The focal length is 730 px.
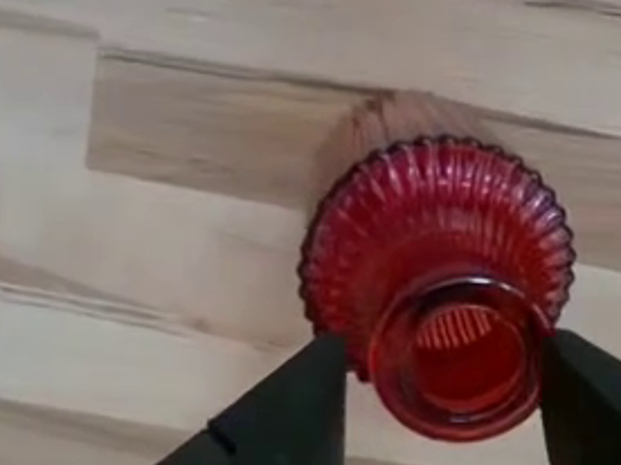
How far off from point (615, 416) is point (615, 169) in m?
0.174

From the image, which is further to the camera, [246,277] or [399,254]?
[246,277]

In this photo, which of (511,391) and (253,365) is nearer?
(511,391)

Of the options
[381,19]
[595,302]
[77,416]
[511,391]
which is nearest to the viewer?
[511,391]

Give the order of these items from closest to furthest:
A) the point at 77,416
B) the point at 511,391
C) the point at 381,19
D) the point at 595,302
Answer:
the point at 511,391 < the point at 381,19 < the point at 595,302 < the point at 77,416

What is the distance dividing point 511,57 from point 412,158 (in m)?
0.093

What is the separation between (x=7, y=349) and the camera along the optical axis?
0.261 m

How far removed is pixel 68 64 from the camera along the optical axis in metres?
0.231

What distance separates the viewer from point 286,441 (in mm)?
72

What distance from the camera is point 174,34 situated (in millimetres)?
226

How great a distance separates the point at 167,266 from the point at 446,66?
0.112 meters

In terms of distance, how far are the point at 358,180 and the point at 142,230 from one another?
0.376 feet

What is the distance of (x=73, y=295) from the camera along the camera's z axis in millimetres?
254

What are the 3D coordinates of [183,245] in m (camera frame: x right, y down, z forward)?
(-0.041, 0.004, 0.246)

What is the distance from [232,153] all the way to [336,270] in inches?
3.95

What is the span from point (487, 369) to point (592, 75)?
0.141 meters

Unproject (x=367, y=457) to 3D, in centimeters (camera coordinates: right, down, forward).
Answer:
(2.2, 8.3, 26.7)

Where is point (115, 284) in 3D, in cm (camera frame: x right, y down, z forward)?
(-6.4, 1.7, 25.1)

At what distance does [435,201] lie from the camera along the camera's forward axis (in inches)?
5.54

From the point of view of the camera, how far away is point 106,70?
0.231 meters

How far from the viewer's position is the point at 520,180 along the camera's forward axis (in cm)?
14.7

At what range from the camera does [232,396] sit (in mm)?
262

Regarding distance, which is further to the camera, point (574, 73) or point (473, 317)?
point (574, 73)
